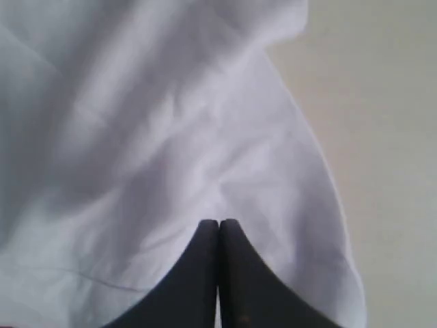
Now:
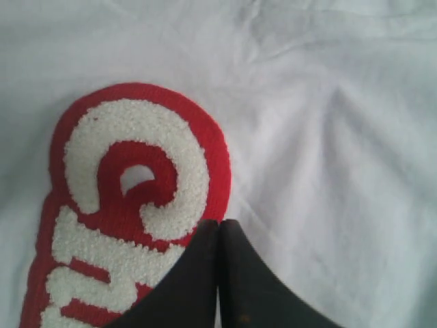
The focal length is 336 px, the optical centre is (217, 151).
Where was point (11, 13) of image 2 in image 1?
out of view
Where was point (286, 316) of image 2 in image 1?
on the gripper
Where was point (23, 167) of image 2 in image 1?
out of view
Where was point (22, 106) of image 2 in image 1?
out of view
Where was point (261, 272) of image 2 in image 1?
on the gripper
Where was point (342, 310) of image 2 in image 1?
out of view
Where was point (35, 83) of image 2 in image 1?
out of view
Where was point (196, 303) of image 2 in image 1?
on the gripper
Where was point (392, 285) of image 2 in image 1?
out of view
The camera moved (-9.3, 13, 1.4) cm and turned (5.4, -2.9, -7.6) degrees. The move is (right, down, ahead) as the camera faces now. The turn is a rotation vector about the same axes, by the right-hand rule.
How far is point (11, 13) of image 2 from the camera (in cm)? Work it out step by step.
In image 1: out of view, so can't triangulate
Depth by eye ≈ 16.7 cm
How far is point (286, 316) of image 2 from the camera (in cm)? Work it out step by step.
In image 1: it moves with the camera, so can't triangulate
Depth by eye ≈ 6.4 cm
